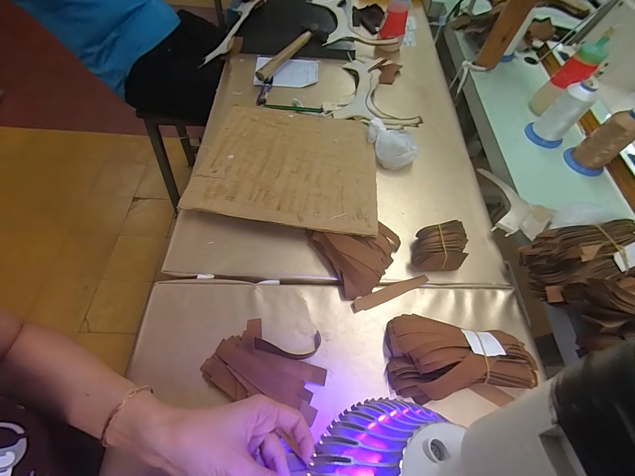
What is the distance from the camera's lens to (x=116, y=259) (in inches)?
44.60

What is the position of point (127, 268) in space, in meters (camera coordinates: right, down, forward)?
(-0.720, 0.116, 1.117)

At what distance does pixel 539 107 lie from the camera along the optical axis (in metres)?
0.596

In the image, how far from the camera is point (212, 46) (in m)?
0.613

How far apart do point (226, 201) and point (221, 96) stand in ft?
0.895

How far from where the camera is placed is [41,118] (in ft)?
4.598

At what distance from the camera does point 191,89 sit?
70.7 cm

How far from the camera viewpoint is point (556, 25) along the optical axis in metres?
0.700

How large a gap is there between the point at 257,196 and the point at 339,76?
36.7cm

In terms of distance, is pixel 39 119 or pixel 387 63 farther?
pixel 39 119

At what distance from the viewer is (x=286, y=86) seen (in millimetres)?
630

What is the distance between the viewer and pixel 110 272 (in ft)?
3.600

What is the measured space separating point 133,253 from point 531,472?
1.333 m

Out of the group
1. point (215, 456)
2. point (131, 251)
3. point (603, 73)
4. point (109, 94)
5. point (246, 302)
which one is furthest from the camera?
point (109, 94)

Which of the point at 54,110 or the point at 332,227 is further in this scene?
the point at 54,110

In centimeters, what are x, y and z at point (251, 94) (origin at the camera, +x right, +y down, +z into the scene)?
(-13.4, -29.2, 60.1)

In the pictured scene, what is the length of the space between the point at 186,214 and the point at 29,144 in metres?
1.363

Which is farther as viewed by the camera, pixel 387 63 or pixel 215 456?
pixel 387 63

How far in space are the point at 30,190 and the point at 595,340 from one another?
1.780m

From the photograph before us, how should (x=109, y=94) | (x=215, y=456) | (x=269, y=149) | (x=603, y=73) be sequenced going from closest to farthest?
1. (x=215, y=456)
2. (x=269, y=149)
3. (x=603, y=73)
4. (x=109, y=94)

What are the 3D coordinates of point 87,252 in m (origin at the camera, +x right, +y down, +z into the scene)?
(-0.890, 0.057, 1.145)

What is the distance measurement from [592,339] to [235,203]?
0.506 m

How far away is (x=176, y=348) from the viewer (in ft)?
1.240
